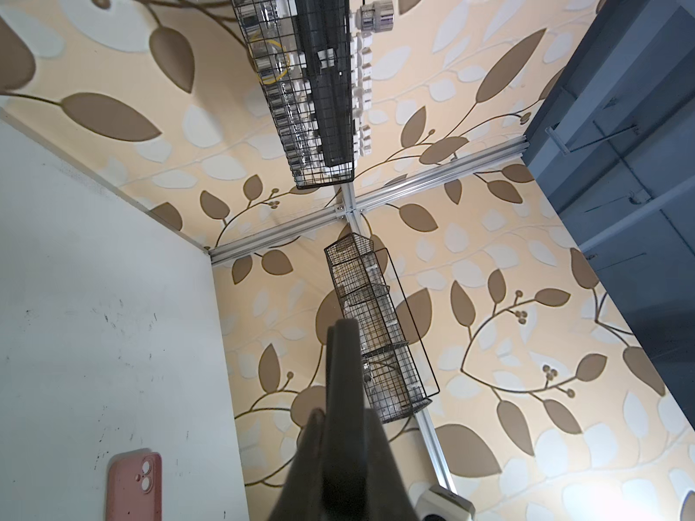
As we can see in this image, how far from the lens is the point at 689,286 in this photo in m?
2.38

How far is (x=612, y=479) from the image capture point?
1.980 feet

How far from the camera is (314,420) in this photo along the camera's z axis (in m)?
0.09

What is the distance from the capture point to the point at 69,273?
37.4 centimetres

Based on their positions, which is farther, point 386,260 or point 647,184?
point 647,184

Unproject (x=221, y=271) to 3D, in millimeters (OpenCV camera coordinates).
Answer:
(-368, 29, 846)

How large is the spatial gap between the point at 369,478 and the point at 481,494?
0.74 m

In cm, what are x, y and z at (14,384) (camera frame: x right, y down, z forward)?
(-32.7, 11.4, 28.1)

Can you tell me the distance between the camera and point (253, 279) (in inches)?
32.63

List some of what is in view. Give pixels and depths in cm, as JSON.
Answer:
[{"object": "pink phone case", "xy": [134, 487], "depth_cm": 36.5}]

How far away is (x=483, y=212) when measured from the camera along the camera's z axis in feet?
2.69

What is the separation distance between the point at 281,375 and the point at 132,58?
644 millimetres

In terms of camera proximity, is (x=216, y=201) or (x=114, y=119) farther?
(x=216, y=201)

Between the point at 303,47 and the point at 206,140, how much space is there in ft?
1.07

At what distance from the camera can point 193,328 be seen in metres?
0.60

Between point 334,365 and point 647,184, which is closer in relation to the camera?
point 334,365

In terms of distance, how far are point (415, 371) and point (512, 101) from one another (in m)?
0.64

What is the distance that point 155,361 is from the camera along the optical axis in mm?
470
